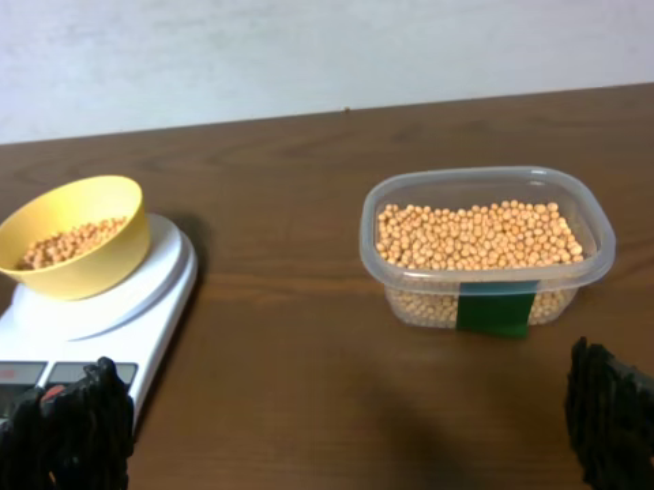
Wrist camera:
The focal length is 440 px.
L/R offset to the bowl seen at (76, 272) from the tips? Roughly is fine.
left by 18 centimetres
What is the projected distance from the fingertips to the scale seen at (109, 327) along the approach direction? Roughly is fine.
20 centimetres
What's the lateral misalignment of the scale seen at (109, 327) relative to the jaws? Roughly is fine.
left by 17 centimetres
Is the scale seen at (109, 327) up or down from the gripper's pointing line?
down
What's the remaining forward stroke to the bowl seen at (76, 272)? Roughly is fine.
20 centimetres
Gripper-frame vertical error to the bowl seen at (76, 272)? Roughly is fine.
down by 8 centimetres
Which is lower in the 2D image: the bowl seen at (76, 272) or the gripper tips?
the gripper tips
